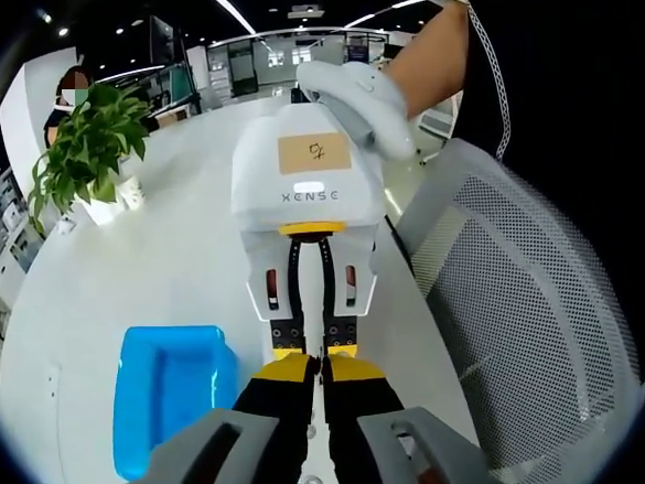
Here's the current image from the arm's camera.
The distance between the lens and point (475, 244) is 232 millimeters.
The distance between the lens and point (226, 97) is 4396 millimeters.
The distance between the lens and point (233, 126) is 827 millimeters.
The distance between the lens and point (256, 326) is 231 millimeters.
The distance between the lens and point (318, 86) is 79 millimeters.
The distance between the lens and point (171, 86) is 1005 millimeters.
